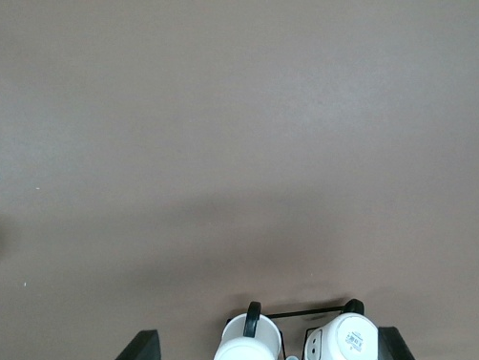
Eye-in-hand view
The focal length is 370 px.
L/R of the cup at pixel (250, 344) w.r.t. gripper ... left
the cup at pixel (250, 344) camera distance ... 49.8 cm
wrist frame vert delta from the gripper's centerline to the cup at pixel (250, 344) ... 17.3 cm down
